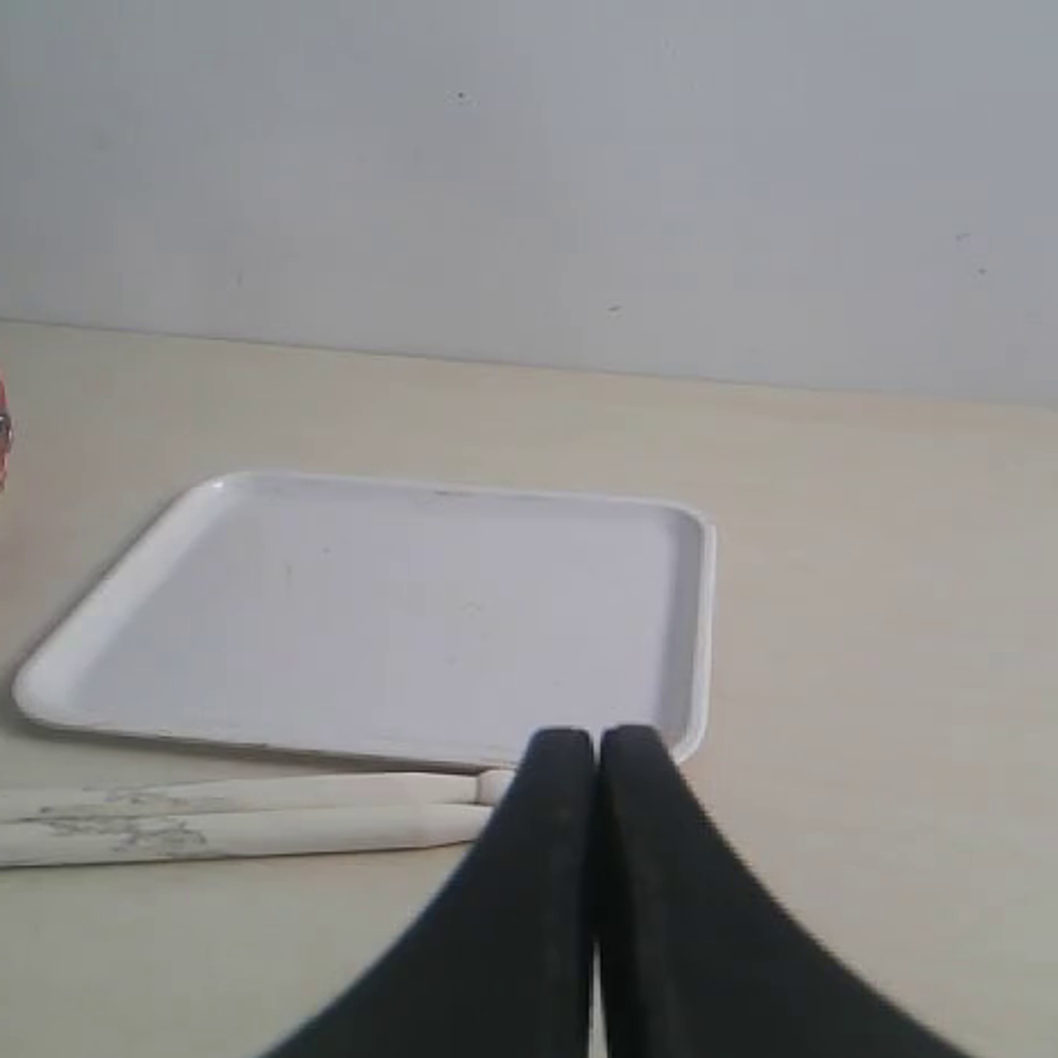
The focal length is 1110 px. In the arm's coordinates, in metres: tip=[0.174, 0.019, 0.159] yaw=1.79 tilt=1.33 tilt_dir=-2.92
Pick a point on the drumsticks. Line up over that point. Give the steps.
Drumsticks: at (159, 816)
Spot straight below the gripper: below the picture
Offset right in the picture ≈ -0.141 m
Offset up in the picture ≈ 0.173 m
Picture right, in the arm's axes = (cos(yaw), sin(yaw)) = (cos(1.79), sin(1.79)) = (-0.217, 0.976)
Picture up, in the arm's axes = (-sin(yaw), cos(yaw)) = (-0.976, -0.217)
Move = offset right · picture right + offset up · picture up = -0.141 · (-0.217, 0.976) + 0.173 · (-0.976, -0.217) = (-0.138, -0.175) m
New position = tip + move = (0.174, 0.019) + (-0.138, -0.175) = (0.036, -0.156) m
Length of the move = √((-0.138)² + (-0.175)²) = 0.223 m
Lined up already (within 0.02 m)? 0.223 ≥ 0.02, so no
